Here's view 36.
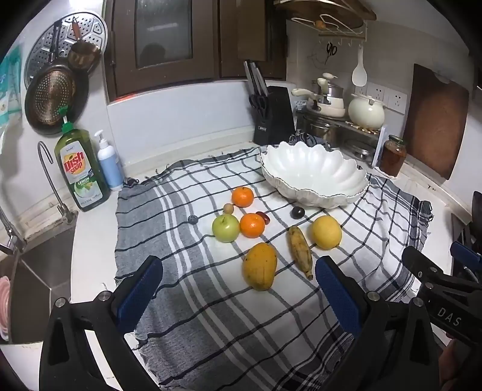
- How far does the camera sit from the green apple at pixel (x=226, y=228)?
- 308 millimetres
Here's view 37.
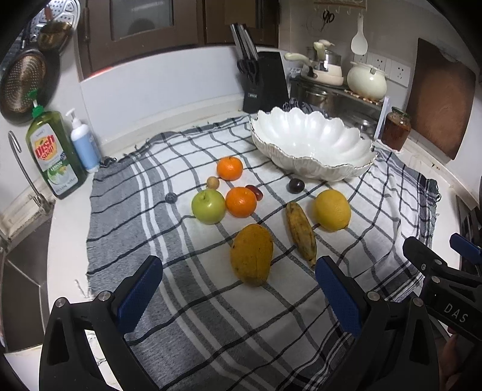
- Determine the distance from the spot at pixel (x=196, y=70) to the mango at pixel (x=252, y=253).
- 560 millimetres
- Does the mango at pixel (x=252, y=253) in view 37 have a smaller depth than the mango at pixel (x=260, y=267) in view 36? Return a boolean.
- true
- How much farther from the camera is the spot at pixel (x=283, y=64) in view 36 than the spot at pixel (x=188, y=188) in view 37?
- 357 millimetres
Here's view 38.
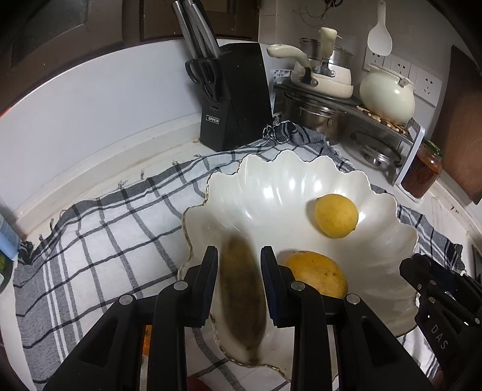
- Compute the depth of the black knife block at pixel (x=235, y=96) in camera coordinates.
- 302 millimetres
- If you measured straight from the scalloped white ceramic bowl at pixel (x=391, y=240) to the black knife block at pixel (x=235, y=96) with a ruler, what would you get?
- 352 millimetres
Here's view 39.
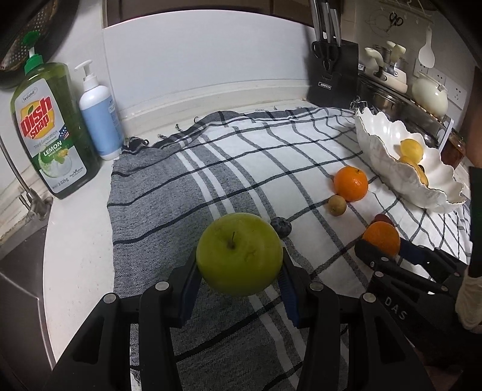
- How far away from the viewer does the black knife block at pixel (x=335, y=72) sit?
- 351 millimetres
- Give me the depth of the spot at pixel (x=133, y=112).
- 297 millimetres
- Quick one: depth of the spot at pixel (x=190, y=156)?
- 267 millimetres
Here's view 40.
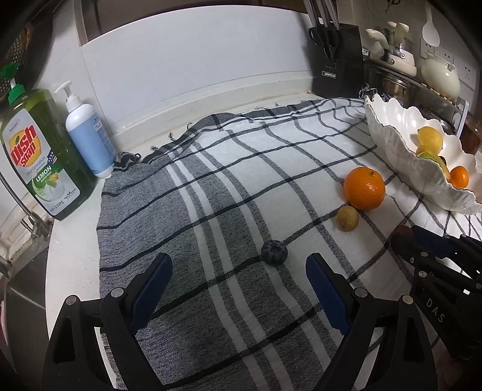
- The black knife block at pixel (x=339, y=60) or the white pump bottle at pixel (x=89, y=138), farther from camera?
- the black knife block
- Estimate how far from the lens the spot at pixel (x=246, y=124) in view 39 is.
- 326 millimetres
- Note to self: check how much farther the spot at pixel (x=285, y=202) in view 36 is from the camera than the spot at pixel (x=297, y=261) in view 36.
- 134 millimetres
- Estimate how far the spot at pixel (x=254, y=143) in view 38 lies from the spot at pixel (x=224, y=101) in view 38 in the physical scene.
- 128 millimetres
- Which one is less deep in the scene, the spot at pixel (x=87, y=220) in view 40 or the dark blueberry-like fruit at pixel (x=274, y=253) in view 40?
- the dark blueberry-like fruit at pixel (x=274, y=253) in view 40
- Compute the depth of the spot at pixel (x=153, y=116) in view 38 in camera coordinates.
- 333 millimetres
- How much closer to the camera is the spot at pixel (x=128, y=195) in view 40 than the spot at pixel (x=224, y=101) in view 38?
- 92 millimetres
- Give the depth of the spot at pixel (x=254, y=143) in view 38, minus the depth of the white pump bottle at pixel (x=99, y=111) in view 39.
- 206 millimetres
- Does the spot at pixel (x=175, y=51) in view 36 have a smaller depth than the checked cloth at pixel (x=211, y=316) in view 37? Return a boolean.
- false
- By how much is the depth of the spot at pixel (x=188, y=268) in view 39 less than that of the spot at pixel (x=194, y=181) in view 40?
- 136 millimetres
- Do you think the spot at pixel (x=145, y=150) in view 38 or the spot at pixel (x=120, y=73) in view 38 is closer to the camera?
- the spot at pixel (x=120, y=73) in view 38
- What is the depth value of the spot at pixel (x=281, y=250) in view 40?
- 139 millimetres
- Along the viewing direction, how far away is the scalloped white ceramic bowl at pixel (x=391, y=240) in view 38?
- 190 millimetres
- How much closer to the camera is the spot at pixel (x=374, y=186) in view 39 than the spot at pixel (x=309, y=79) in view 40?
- 173 millimetres
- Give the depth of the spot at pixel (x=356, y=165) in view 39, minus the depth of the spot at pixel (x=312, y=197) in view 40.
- 79 millimetres
